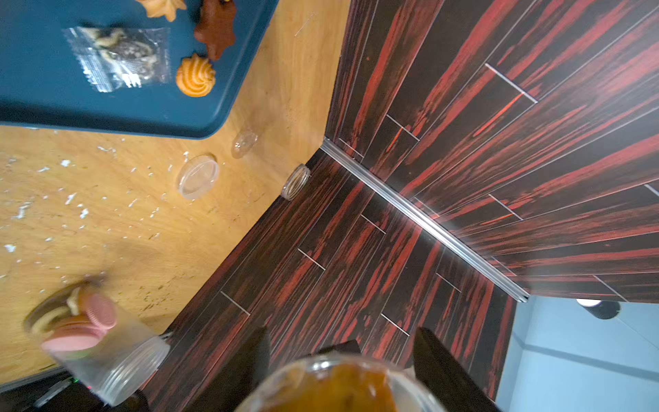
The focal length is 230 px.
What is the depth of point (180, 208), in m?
0.356
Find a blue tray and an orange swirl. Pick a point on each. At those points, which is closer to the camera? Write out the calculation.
Blue tray: at (129, 106), depth ≈ 20.5 cm
Orange swirl: at (195, 75), depth ≈ 22.9 cm
Comparison: 20.5 < 22.9
Closer to the camera: blue tray
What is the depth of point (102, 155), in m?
0.211
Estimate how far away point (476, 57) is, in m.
0.408
